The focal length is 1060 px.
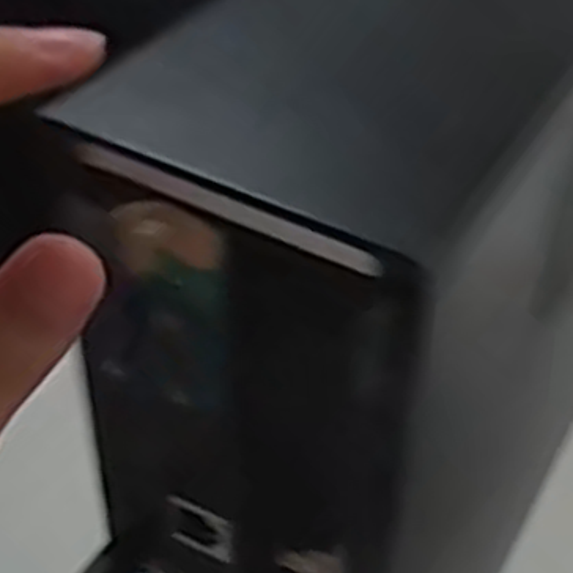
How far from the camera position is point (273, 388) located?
24.8 cm

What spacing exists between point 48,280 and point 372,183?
0.329 feet

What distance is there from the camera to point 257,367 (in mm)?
247

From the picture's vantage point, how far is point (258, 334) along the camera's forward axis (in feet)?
0.787

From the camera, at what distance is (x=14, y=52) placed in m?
0.196

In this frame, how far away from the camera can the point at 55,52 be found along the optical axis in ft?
0.659

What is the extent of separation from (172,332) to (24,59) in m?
0.075

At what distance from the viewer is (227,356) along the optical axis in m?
0.249

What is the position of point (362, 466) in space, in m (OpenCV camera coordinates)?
(0.018, 0.041, 0.244)

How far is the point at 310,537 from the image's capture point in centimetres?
27.5

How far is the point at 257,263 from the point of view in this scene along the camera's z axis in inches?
8.84

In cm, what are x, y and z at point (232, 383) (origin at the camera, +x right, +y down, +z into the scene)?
(-1.2, 2.3, 25.5)

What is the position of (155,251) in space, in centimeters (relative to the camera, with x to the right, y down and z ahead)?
(-2.7, -0.8, 22.6)

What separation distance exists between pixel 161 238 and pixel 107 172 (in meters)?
0.020

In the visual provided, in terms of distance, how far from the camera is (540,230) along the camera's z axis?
0.291 meters
